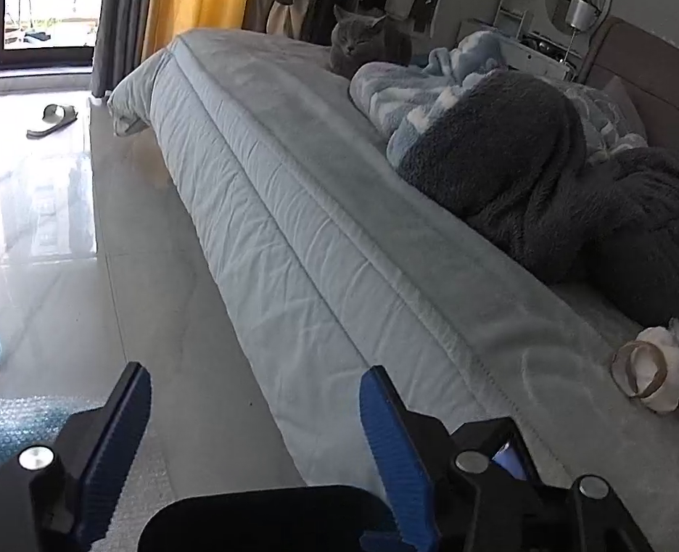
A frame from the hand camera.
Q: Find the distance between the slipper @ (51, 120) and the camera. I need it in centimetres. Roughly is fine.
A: 125
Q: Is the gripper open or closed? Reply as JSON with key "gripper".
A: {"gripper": "open"}
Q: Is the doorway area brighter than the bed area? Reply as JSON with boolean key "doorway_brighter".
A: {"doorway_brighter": true}
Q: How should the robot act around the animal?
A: Move slowly and don't grab it.
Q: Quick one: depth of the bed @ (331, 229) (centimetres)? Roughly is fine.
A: 44
